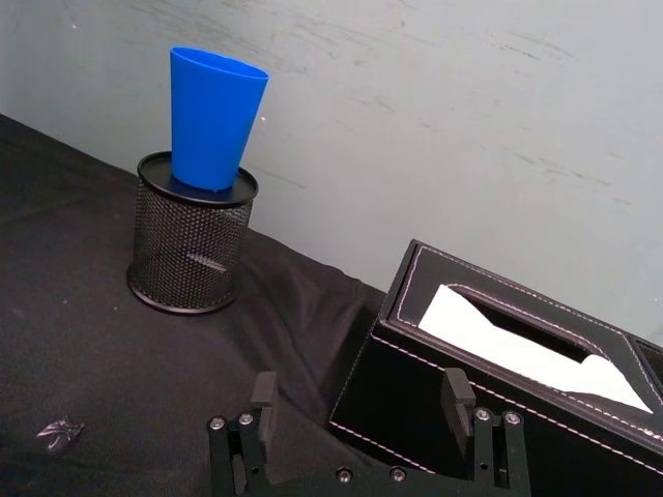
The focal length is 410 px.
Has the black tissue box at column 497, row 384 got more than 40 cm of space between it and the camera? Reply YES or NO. NO
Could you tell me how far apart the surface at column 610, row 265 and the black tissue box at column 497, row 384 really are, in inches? 21.7 in
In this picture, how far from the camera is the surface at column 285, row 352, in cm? 30.4 cm
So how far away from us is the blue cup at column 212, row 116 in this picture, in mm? 252 mm
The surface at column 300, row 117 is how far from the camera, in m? 0.686 m
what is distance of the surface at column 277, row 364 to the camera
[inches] 11.5 in
